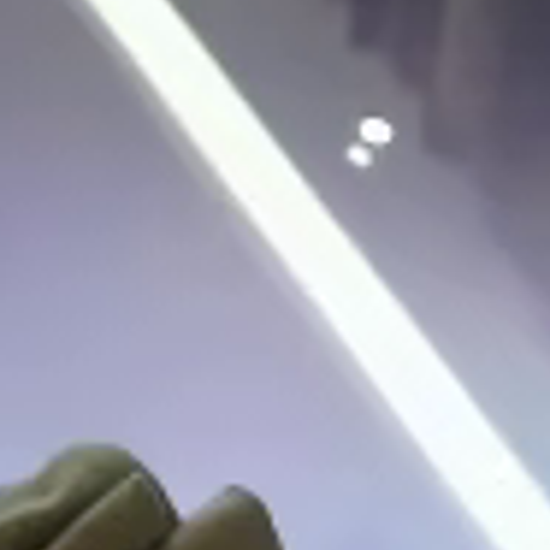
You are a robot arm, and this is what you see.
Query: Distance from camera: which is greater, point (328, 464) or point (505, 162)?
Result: point (505, 162)
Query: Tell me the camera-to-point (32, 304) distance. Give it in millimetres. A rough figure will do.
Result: 447
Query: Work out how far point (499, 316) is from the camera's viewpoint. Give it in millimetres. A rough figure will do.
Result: 509
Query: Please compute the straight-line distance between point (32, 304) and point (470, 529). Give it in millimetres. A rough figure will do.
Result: 155
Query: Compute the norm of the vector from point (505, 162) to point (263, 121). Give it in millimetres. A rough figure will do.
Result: 100
